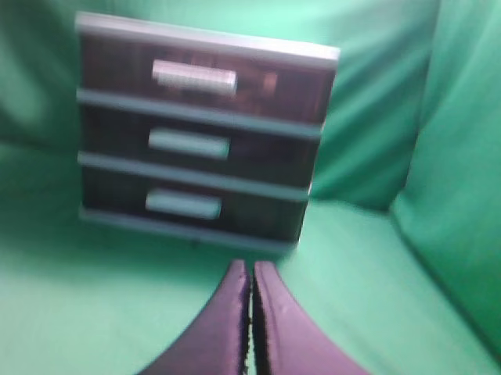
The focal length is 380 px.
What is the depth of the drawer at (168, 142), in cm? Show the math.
Physical size ≈ 31.1 cm
Edges: (83, 129), (313, 164)
Size in pixels = √((313 - 83)² + (164 - 129)²) = 233 px
Depth = focal length · physical size / size in pixels = 380 · 31.1 / 233 = 50.7 cm
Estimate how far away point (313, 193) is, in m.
0.780
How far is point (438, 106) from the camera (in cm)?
64.5
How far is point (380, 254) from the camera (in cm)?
60.2
